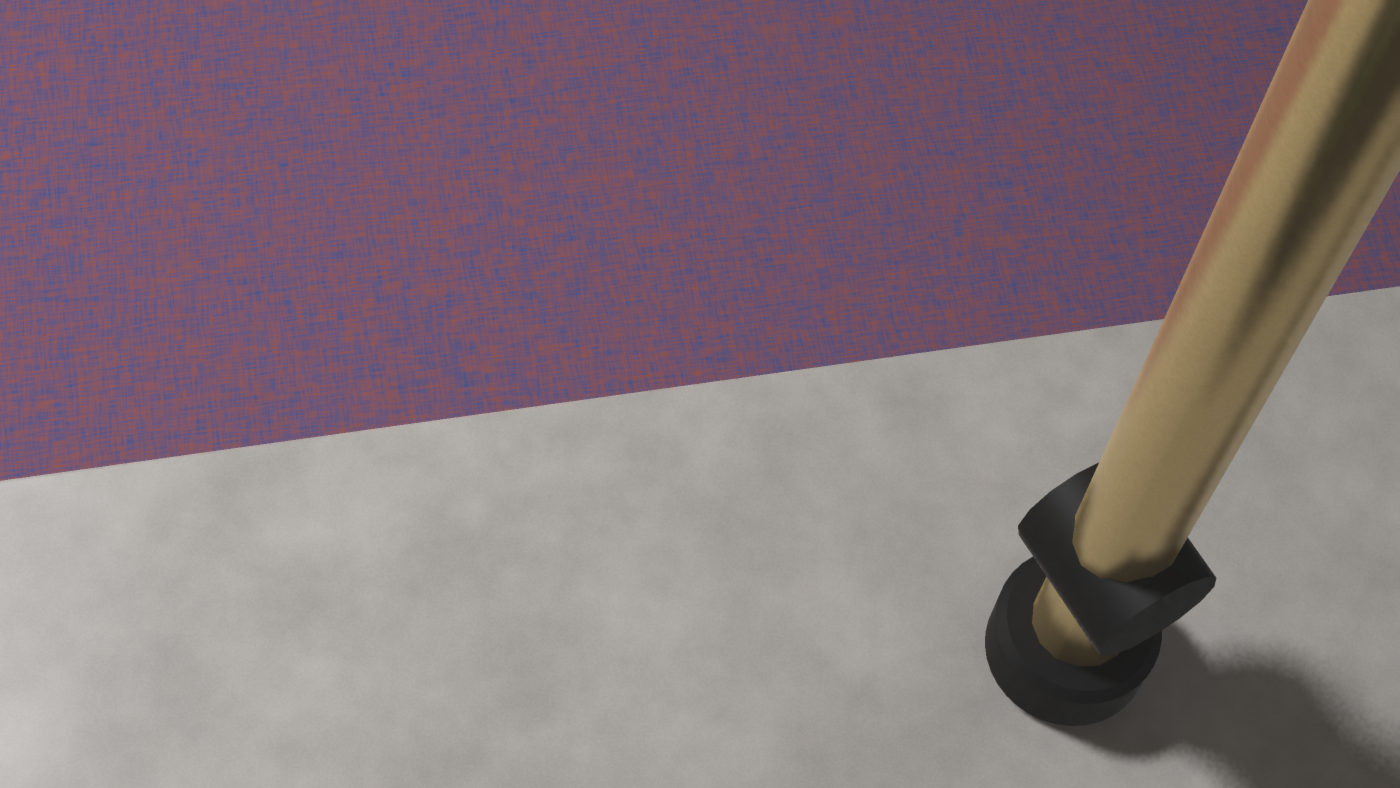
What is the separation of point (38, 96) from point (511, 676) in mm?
1066

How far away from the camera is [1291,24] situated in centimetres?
188.0

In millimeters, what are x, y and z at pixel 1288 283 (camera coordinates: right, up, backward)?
(163, 31, -602)

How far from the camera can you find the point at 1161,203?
5.866 ft

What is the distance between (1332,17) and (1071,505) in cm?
32.3

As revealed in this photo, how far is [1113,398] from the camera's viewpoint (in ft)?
3.193

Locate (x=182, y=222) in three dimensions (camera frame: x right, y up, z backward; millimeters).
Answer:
(-415, 137, -1737)

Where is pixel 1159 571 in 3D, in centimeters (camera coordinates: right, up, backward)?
(16.8, -6.5, -79.4)

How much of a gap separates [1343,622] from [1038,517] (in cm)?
19.1

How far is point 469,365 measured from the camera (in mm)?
1689

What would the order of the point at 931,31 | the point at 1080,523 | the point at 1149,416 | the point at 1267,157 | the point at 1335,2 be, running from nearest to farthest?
the point at 1335,2 → the point at 1267,157 → the point at 1149,416 → the point at 1080,523 → the point at 931,31

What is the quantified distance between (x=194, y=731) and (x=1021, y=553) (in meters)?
0.355

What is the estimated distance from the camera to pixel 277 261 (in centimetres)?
172.4

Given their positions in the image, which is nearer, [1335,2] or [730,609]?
[1335,2]

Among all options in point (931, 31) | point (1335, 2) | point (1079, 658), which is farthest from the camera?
point (931, 31)

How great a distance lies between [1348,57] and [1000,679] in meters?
0.429

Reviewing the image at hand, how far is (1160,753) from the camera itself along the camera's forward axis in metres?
0.897

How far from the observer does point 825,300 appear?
173.0 cm

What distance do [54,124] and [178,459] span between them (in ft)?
3.030

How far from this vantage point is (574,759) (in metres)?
0.884

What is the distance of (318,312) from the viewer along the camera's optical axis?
5.591 feet

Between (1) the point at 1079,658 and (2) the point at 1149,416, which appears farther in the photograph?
(1) the point at 1079,658

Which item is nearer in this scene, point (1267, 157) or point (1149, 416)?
point (1267, 157)
